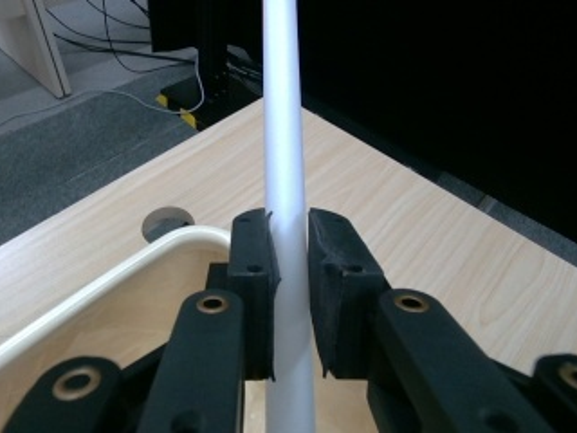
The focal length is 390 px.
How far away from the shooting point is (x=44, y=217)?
1095 millimetres

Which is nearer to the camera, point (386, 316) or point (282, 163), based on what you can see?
point (386, 316)

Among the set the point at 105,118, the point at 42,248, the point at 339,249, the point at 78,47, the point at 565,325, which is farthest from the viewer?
the point at 78,47

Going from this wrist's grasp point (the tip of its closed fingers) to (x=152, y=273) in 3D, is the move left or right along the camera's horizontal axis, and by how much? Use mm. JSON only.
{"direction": "left", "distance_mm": 64}

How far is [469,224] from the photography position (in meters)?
0.42

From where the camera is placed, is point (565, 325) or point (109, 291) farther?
point (565, 325)

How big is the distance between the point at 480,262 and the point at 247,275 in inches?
14.45

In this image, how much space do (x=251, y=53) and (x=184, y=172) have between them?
115.4 centimetres

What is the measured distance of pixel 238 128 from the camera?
0.47 metres

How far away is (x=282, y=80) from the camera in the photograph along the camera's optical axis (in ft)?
0.41

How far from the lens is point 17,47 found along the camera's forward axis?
1454mm

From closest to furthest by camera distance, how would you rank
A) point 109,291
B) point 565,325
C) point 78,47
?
1. point 109,291
2. point 565,325
3. point 78,47

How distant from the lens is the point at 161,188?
1.288ft

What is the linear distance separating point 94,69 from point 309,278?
1813mm

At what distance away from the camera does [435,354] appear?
6.0 cm

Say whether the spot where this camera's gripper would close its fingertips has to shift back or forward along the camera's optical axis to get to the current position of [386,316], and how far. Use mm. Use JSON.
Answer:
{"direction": "back", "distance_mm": 44}

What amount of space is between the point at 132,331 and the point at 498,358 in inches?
11.45

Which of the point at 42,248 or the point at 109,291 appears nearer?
the point at 109,291

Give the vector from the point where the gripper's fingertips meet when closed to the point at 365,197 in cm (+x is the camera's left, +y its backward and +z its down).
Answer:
(-8.0, -30.8, -2.8)

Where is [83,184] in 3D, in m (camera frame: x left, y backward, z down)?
(0.650, -1.193, -0.100)

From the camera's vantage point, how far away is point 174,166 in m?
0.41

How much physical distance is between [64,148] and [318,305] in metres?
1.44

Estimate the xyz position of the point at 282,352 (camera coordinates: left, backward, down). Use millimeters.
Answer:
(2, -91, 32)

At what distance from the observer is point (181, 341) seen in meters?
0.06

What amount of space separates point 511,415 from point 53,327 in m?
0.15

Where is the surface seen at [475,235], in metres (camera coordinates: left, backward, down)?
(-0.187, -0.409, 0.019)

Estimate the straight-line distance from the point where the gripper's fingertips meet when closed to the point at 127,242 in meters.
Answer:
0.28
